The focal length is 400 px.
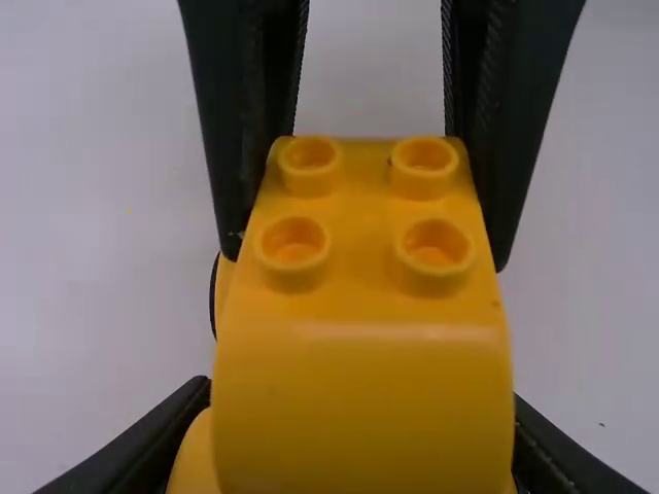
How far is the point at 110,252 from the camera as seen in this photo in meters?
0.137

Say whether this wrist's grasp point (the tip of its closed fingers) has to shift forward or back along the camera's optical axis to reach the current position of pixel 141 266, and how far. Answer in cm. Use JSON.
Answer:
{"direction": "forward", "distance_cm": 3.9}

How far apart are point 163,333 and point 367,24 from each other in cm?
20.9

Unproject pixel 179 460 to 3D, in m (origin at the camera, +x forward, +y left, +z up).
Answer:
(0.058, 0.023, -0.031)

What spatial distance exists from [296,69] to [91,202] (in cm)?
10.7

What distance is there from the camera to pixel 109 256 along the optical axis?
136mm

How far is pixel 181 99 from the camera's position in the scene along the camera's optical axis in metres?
0.193

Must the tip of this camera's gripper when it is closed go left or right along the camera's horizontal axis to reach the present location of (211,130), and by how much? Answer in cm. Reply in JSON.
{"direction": "left", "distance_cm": 1.8}

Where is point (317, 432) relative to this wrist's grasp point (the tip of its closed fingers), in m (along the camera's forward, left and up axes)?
(-0.051, 0.003, 0.015)

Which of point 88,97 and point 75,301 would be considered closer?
point 75,301

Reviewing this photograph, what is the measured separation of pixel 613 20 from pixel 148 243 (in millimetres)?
274

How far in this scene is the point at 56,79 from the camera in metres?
0.207

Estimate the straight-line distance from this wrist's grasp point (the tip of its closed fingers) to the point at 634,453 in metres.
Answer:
0.073

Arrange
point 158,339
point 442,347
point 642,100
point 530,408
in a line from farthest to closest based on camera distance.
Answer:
point 642,100, point 158,339, point 530,408, point 442,347

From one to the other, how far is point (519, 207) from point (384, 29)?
213mm

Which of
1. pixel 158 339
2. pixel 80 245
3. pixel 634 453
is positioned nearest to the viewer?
pixel 634 453

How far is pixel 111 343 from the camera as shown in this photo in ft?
0.384

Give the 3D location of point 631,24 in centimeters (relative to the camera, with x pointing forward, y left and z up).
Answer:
(22.5, -16.5, 12.8)

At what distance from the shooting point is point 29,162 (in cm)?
16.8

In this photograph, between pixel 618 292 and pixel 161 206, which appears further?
pixel 161 206

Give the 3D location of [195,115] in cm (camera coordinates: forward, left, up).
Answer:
(18.4, 6.6, 6.2)

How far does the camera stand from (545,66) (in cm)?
5.1

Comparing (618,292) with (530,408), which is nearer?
(530,408)

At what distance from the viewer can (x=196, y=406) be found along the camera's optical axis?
7.3 centimetres

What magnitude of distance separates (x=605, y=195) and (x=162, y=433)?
16.0 centimetres

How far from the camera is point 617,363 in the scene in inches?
4.31

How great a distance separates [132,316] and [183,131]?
9.2cm
